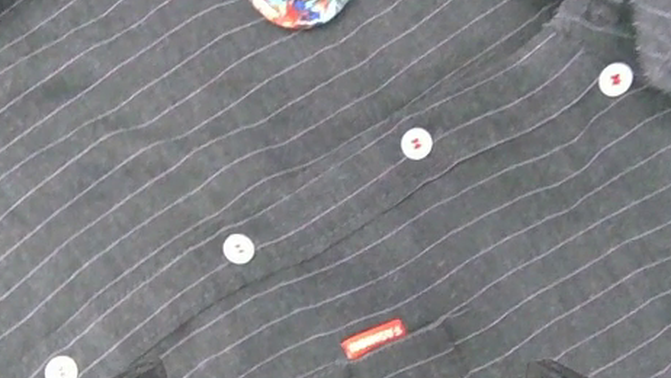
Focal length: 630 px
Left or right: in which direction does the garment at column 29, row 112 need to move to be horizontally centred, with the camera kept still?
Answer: right
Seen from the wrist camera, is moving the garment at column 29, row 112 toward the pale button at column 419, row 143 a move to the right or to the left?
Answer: right
